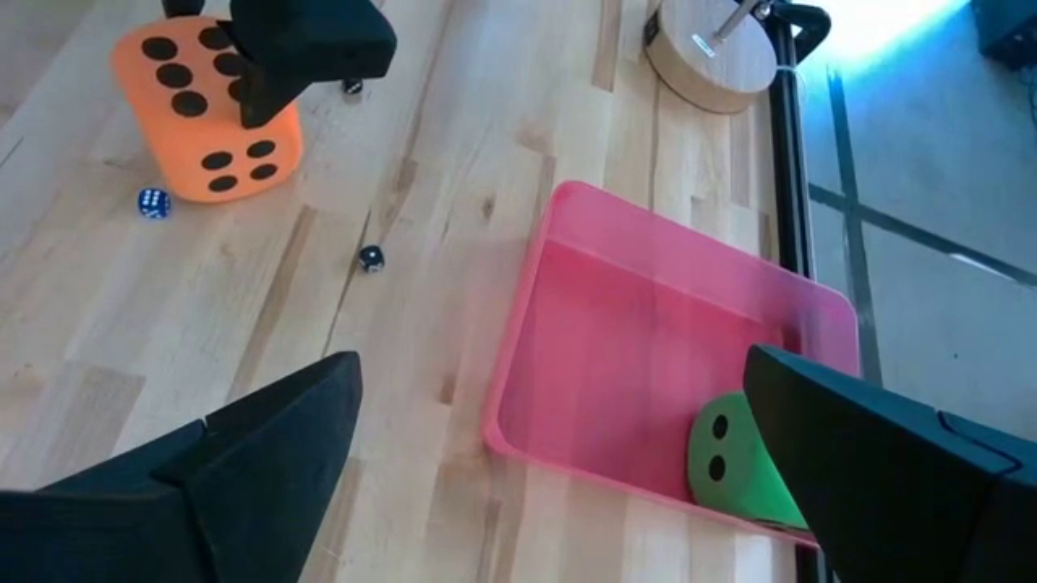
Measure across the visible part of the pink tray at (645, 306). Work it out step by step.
Actual size ≈ 18.9 cm
Edges: (641, 494), (719, 242)
Size in pixels = sqrt((719 - 641)^2 + (494 - 242)^2) = 264 px
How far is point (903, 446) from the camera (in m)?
0.070
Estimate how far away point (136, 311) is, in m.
0.311
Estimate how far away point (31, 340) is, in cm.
29.0
